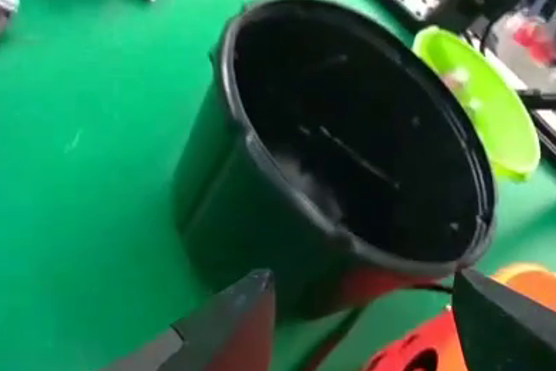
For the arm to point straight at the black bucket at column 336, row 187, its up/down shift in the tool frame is 47 millimeters down.
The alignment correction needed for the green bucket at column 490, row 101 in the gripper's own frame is 146 millimeters to the right and 6 millimeters up.
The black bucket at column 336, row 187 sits 249 millimeters from the gripper's fingertips.
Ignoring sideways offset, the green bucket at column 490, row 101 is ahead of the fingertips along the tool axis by 359 millimeters.
